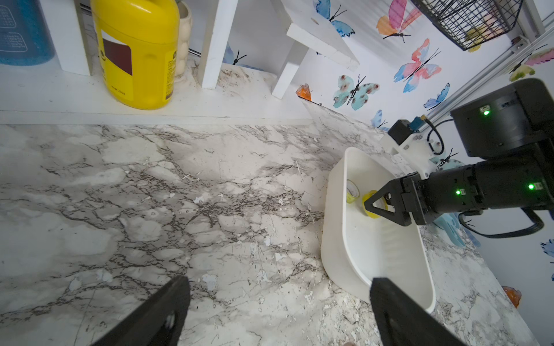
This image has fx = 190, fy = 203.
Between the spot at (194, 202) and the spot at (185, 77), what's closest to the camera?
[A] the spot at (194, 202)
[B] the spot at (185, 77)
A
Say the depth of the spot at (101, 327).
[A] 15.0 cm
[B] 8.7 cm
A
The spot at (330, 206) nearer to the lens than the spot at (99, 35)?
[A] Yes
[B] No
B
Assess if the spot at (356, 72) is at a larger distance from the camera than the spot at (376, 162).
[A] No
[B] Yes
B
